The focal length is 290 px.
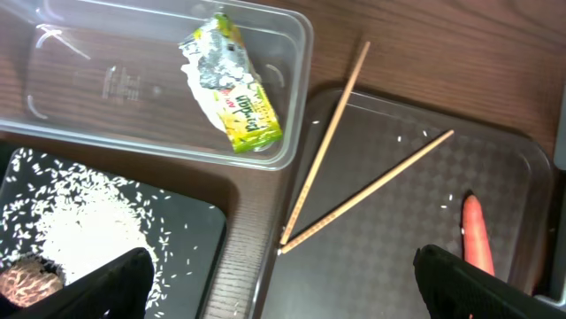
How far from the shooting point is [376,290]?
33.0cm

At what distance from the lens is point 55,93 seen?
32.0cm

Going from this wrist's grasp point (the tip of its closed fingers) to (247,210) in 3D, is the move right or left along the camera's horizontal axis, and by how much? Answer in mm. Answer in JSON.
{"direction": "left", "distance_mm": 42}

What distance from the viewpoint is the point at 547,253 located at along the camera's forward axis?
33.6 cm

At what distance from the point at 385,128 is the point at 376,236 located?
0.12 meters

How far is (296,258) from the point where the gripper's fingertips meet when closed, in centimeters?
24.3

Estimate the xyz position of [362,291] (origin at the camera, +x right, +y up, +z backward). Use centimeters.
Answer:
(8.9, -15.0, -32.9)

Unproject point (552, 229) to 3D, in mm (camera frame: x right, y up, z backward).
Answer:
(315, -81, -336)

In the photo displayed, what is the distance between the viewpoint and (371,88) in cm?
33.3

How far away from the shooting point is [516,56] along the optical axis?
1.113ft

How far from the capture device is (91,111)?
0.32m

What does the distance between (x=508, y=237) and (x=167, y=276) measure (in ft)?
1.31

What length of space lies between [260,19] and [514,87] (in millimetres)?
311

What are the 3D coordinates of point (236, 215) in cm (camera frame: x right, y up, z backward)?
(-5.5, -6.3, -32.8)

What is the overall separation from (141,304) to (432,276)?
90 millimetres

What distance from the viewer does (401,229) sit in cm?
33.1

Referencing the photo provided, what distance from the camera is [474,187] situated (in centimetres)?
33.4

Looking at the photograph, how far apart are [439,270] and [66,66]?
40.0 cm

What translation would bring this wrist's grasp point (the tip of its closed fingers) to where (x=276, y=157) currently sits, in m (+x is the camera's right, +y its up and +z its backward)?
(-0.006, 0.036, -0.146)

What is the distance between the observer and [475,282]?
0.225 ft

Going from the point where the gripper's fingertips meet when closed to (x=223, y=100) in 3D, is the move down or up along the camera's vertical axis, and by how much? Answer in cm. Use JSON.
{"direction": "up", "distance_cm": 9.4}

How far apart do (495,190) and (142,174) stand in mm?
410
